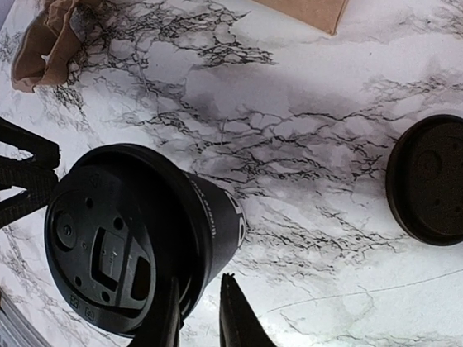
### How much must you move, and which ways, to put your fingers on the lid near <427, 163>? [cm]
14.5 to the right, 1.8 up and 5.7 forward

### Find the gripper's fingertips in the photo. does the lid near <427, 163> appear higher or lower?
higher

